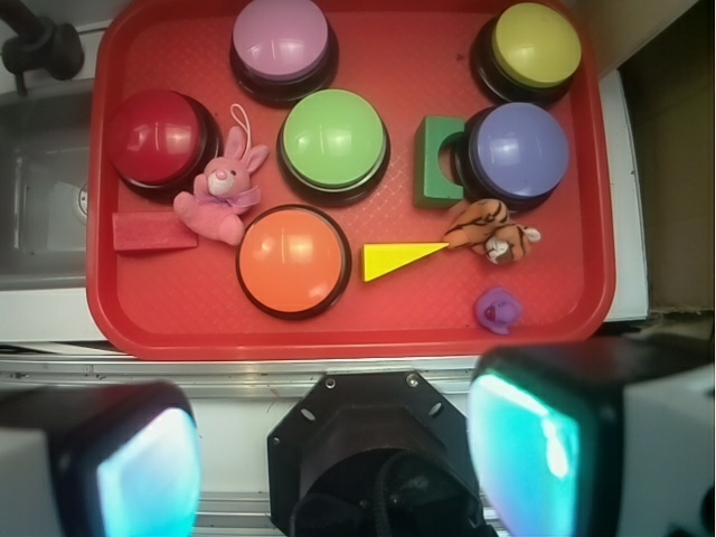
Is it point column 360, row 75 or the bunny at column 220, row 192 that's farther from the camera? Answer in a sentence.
Point column 360, row 75, it's more distant.
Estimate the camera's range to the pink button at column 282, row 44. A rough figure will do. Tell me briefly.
25 cm.
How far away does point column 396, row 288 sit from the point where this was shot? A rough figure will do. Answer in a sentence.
That's 28 cm.
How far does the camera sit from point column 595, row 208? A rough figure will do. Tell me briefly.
28 cm.
